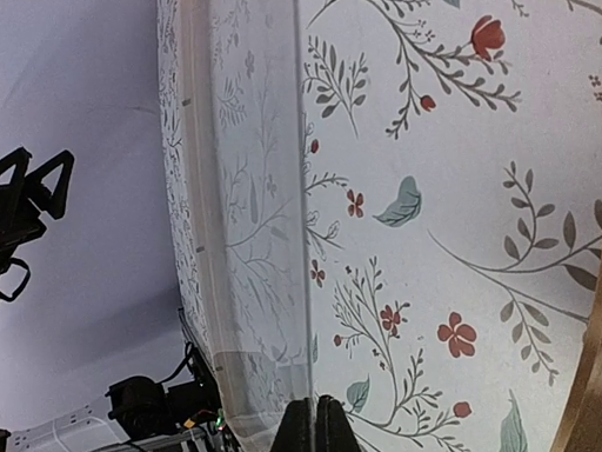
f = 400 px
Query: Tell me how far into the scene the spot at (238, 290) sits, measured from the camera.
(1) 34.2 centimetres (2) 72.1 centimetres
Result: (1) 34.2 centimetres
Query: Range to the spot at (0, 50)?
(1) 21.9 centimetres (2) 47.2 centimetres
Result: (2) 47.2 centimetres
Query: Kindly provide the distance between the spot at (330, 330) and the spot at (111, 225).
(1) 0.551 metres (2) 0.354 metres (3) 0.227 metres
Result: (1) 0.551 metres
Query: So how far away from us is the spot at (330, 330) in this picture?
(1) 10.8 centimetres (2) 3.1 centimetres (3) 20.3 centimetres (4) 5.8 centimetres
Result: (3) 20.3 centimetres
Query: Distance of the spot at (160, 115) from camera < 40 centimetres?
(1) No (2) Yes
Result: (1) No
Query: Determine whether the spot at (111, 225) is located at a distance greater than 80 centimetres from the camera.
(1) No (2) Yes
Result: (1) No
